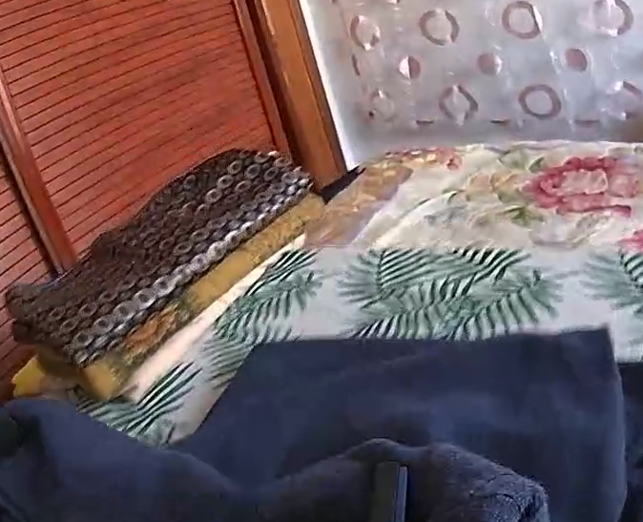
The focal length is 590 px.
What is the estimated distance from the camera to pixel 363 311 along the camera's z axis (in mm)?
422

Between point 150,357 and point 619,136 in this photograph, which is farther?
point 619,136

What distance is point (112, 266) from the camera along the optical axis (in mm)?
511

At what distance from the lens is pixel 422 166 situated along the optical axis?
55.40 inches

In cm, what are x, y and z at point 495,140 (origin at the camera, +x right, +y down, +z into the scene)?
(62.3, -45.1, 210.1)

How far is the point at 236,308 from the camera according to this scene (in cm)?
49.4

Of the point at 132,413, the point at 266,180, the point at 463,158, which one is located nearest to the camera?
the point at 132,413

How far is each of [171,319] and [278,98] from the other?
3.551ft

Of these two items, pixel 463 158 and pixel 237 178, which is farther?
pixel 463 158

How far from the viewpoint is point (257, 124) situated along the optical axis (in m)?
1.42

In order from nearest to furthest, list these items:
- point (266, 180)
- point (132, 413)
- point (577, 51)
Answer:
point (132, 413), point (266, 180), point (577, 51)

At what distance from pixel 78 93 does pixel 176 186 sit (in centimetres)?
54.4

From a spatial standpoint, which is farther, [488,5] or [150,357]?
[488,5]

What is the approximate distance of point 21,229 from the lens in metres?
0.95

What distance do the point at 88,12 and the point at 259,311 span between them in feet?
2.77

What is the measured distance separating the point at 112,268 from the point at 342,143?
2069 millimetres

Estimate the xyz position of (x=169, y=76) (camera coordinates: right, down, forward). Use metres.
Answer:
(-0.327, -0.387, 1.190)

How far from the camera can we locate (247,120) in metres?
1.39

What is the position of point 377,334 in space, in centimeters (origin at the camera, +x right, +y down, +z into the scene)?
(3.7, 4.9, 39.4)

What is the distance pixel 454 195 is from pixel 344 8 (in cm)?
128.5

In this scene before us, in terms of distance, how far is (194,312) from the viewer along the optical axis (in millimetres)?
489

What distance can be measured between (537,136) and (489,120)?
185mm

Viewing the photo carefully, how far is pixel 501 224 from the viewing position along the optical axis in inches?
41.67
